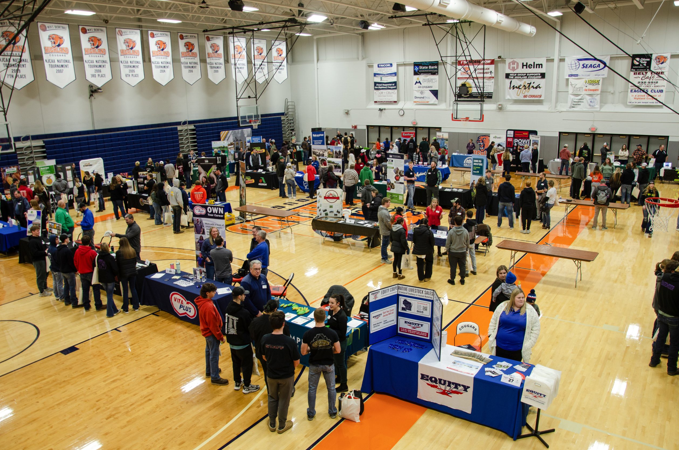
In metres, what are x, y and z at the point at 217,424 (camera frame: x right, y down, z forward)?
(-1.43, 2.33, 5.82)

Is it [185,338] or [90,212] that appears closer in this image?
[185,338]

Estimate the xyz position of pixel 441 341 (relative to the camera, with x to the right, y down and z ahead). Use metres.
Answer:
(1.20, 1.38, 5.89)

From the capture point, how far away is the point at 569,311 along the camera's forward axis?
8.62 meters

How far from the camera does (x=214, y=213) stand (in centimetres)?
1005

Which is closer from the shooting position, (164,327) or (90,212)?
(164,327)

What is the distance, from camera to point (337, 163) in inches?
733

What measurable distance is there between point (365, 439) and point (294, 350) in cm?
130

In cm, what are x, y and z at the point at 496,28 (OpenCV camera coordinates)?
(645, -807, 2041)

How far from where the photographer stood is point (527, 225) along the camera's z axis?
43.7 feet

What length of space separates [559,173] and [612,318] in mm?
13723

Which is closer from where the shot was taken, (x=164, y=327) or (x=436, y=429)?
(x=436, y=429)

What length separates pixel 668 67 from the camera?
760 inches

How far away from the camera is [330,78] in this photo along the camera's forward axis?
29.2 meters

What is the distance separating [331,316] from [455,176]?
55.2 ft

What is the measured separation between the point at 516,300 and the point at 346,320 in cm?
196

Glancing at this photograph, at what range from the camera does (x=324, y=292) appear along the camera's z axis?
967 cm

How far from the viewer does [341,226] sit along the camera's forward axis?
12.5 metres

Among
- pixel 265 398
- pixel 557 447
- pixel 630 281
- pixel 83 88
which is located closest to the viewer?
pixel 557 447

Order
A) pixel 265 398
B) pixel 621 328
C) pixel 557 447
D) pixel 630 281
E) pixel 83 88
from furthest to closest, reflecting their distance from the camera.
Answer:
pixel 83 88 → pixel 630 281 → pixel 621 328 → pixel 265 398 → pixel 557 447

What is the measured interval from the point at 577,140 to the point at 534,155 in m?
2.36

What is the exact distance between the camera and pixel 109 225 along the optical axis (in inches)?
603

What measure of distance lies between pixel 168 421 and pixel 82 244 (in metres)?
4.22
